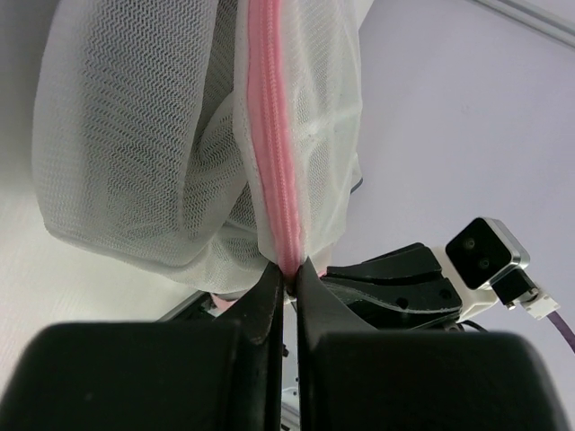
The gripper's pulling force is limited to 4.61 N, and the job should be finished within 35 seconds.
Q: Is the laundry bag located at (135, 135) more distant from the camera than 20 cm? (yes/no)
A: no
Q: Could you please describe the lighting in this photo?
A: Soft and fairly even, with some shadows
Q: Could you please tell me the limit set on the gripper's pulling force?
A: The gripper's pulling force is limited to 4.61 N.
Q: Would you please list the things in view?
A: White mesh fabric with pink trim, black gripper fingers, another robot gripper, pale surface
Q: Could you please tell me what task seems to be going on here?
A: Robot grippers seem to be handling a white mesh item by its pink trim.
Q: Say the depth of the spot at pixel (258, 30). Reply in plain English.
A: It's 10.5 cm away.
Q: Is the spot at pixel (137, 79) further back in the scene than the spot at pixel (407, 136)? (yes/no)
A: no
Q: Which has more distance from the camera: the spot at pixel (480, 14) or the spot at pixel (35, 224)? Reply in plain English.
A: The spot at pixel (480, 14) is further away.
